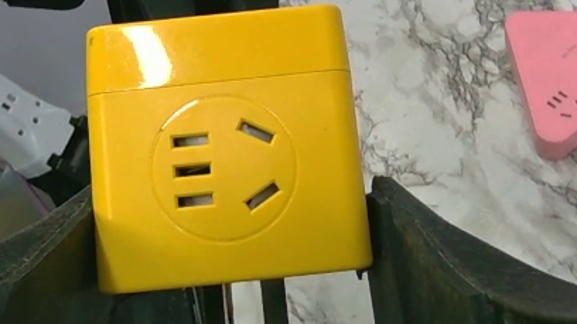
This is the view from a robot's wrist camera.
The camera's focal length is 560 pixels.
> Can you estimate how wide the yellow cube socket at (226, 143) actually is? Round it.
6cm
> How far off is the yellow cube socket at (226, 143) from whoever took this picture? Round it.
12cm
